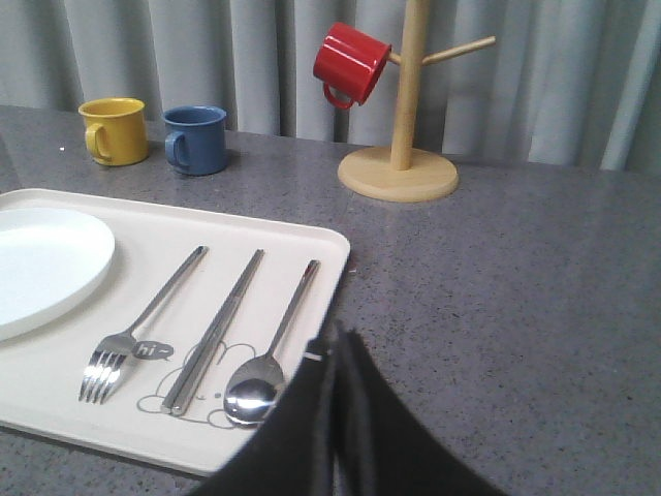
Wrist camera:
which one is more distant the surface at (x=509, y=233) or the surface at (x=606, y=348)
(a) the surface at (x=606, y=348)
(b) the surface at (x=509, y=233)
b

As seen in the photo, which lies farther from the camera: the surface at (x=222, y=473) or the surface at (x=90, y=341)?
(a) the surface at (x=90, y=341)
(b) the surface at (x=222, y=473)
a

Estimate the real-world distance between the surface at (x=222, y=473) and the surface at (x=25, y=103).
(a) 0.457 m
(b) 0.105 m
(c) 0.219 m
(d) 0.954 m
d

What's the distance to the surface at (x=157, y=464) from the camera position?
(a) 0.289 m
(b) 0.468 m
a

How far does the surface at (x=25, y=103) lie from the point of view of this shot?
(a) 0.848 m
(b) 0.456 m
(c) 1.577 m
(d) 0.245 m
a

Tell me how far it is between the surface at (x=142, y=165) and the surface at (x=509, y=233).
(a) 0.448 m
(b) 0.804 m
a

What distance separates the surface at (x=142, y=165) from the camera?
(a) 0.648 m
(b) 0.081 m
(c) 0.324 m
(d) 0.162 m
a

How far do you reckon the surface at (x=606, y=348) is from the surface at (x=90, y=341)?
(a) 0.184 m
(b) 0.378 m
b

